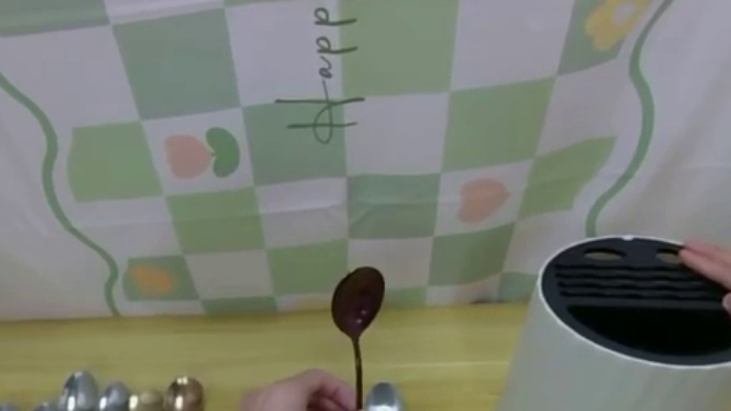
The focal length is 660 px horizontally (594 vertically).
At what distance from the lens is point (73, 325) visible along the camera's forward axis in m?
0.73

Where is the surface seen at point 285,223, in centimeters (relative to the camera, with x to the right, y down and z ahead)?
(-7.8, 2.0, 64.3)

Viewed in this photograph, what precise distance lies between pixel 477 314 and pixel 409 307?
0.07 metres

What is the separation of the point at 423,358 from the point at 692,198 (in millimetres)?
305

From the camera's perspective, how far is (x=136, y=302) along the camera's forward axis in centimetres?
72.7

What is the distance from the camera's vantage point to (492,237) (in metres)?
0.69

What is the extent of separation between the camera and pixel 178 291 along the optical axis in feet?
2.34

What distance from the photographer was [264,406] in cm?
38.8

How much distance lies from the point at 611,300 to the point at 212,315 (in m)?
0.44

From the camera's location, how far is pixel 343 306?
431 millimetres

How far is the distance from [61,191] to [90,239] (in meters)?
0.07

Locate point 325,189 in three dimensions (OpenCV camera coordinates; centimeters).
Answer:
(-3.8, -1.6, 62.3)

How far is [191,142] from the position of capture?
1.862 ft

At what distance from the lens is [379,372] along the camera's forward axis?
0.64m

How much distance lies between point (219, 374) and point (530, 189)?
363 millimetres

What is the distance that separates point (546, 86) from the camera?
1.878 ft

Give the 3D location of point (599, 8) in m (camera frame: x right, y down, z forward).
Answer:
(0.169, -0.158, 0.546)
